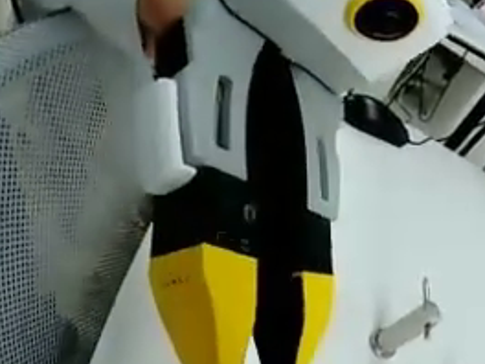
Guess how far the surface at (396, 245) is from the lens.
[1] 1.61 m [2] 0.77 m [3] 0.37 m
[3]
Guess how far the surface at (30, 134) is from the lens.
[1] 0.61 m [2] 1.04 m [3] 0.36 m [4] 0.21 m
[4]
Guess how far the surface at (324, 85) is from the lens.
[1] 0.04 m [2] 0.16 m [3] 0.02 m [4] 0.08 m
[2]
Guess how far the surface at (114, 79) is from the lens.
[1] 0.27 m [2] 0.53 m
[1]
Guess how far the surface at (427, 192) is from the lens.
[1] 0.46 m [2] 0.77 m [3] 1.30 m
[1]
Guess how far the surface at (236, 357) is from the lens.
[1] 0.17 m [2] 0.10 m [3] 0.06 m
[2]
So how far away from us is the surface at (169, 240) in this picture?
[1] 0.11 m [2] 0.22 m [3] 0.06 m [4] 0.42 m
[1]
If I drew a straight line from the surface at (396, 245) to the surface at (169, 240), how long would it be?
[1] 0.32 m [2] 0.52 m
[1]
